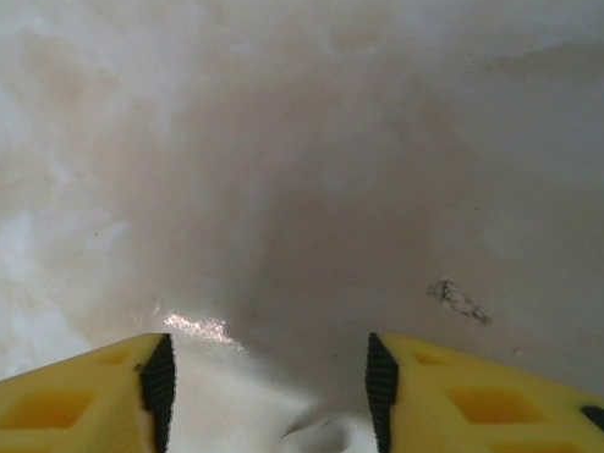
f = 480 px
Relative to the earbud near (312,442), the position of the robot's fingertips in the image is higher.
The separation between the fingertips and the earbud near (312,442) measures 2.7 cm.
